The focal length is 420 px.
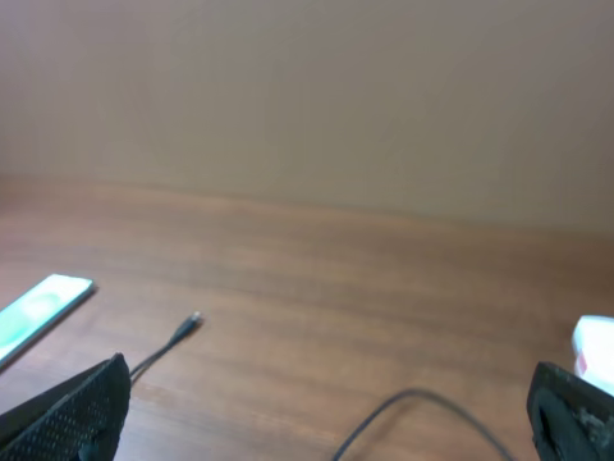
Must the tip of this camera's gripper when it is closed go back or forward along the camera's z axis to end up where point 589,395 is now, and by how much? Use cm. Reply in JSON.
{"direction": "back", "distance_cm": 2.2}

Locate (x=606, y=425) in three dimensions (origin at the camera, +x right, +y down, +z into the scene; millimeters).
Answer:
(51, 33, 67)

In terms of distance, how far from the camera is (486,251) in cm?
53.3

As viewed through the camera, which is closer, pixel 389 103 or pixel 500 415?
pixel 500 415

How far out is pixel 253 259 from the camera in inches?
21.57

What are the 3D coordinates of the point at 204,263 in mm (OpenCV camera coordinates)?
(-133, 43, 549)

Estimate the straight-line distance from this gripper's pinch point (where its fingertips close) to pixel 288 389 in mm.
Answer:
292

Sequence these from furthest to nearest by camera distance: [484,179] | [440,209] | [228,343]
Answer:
[440,209] > [484,179] > [228,343]

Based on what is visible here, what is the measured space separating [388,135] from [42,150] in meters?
0.657

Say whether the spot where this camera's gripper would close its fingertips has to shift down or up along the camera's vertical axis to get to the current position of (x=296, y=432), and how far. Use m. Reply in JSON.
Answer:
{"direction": "down", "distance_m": 0.126}

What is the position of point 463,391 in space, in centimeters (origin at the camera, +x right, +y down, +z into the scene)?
(13.6, 13.9, 35.1)

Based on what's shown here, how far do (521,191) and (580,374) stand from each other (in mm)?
300

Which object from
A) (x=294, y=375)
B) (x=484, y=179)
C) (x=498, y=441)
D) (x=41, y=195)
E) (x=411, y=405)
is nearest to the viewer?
(x=498, y=441)

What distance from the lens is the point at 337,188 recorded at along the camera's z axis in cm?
64.7

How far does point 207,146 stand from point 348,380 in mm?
462

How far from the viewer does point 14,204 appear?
0.746 meters

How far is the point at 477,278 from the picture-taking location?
0.484 m

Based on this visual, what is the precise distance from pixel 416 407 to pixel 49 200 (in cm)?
70.7

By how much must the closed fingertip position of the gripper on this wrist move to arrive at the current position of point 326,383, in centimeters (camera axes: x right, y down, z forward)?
(1.3, 10.2, 27.5)

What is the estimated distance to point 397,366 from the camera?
0.380 meters

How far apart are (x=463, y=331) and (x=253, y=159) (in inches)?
16.30

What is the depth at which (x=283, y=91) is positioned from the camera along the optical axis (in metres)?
0.598

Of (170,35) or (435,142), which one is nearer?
(435,142)

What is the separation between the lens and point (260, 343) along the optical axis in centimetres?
41.8

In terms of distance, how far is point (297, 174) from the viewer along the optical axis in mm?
659

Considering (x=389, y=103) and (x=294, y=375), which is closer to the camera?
(x=294, y=375)

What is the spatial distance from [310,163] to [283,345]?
316mm
